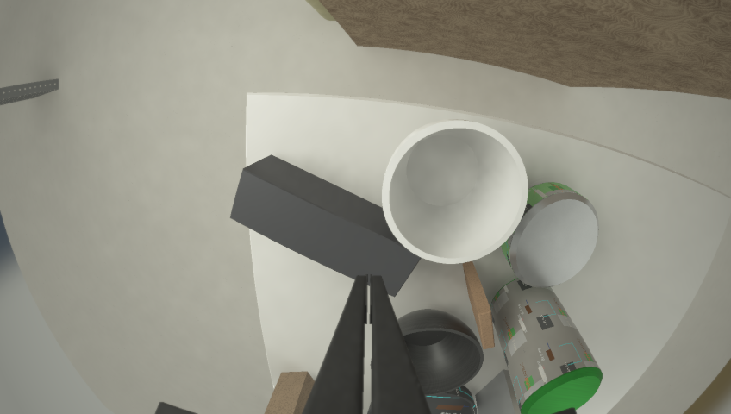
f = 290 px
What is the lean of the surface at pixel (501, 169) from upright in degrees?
9
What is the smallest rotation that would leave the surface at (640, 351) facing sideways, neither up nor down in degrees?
90
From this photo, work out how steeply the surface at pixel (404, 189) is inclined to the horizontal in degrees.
71
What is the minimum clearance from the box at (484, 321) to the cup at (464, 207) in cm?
4
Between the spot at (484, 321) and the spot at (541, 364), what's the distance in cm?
5
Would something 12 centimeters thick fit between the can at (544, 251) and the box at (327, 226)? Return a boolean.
false
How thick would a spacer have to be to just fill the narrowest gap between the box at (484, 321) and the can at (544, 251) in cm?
3
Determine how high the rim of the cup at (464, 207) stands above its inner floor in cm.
6
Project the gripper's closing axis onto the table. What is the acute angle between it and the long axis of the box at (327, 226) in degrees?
25
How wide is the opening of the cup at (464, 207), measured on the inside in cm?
8
